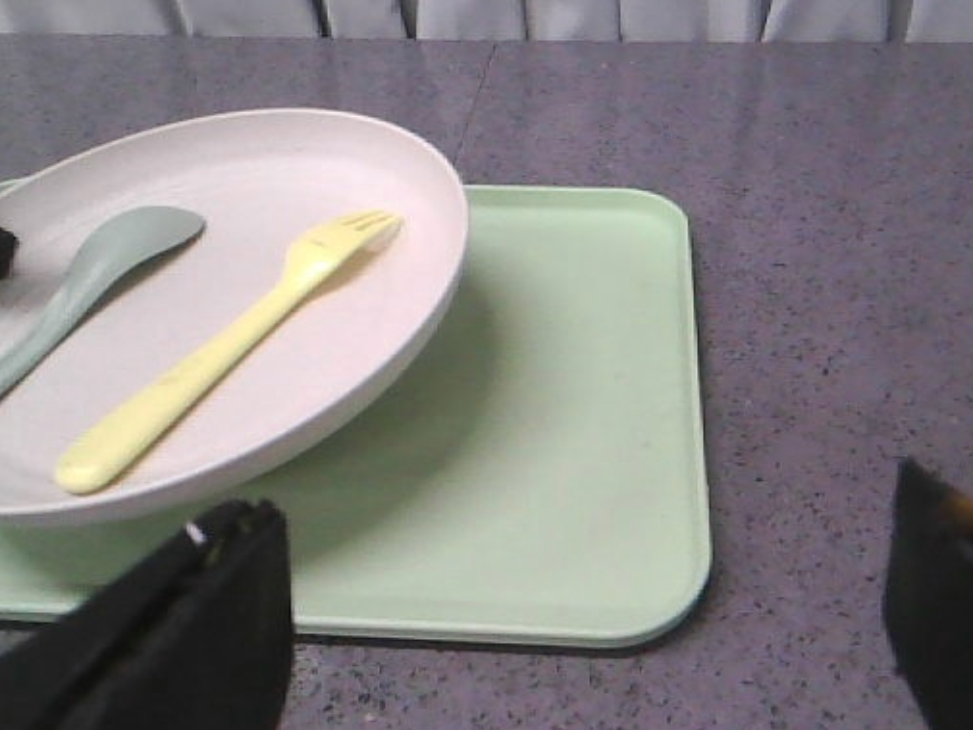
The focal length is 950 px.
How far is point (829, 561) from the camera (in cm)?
32.0
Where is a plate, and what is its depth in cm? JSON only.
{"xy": [266, 174], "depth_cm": 47.1}
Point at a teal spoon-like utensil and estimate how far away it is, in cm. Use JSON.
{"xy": [137, 235], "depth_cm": 44.3}
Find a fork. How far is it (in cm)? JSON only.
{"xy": [120, 438], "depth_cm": 34.8}
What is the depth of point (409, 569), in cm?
31.8
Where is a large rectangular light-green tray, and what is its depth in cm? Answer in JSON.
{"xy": [515, 497], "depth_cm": 34.1}
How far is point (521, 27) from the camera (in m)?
0.699
